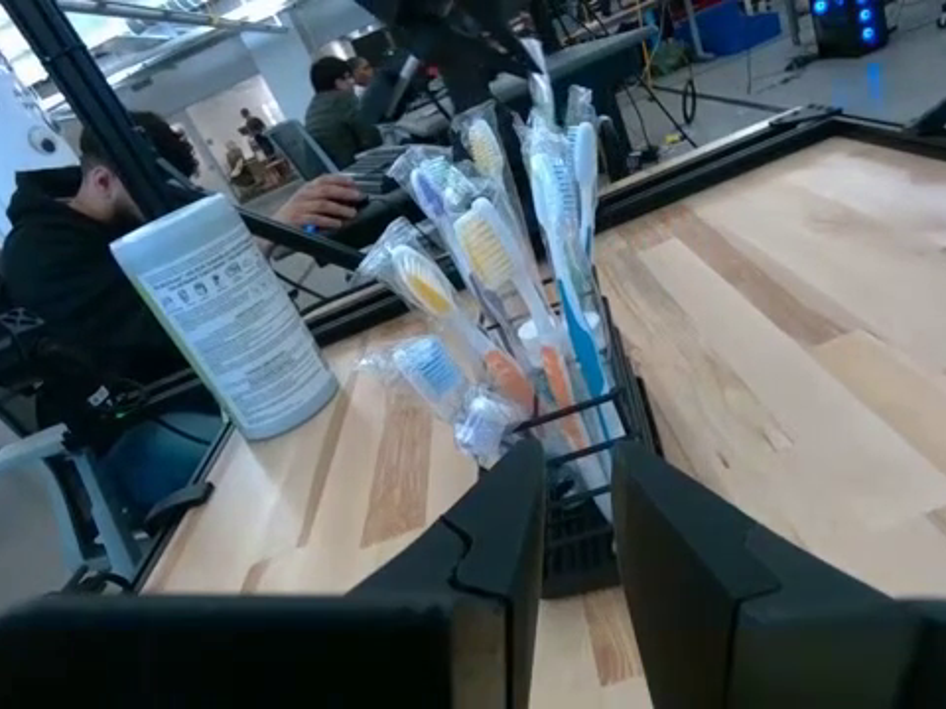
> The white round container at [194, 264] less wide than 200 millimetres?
yes
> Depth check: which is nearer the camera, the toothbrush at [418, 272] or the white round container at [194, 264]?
the toothbrush
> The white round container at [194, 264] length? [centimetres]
21.2 centimetres
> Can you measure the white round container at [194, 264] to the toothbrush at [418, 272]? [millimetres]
390 millimetres
